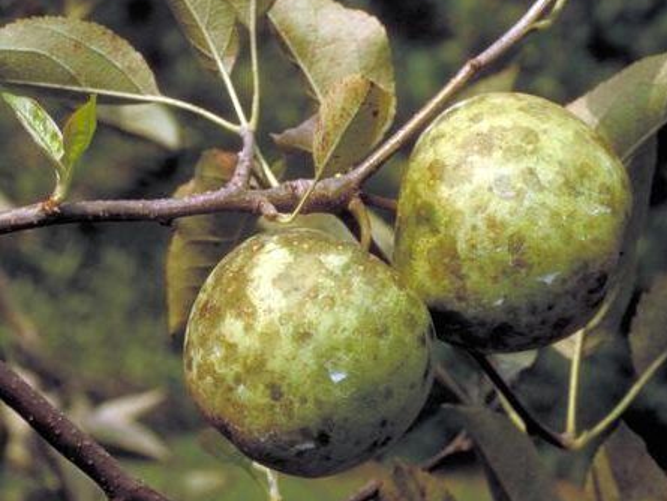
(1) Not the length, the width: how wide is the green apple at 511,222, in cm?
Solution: 6.3
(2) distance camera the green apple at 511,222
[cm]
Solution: 54.1
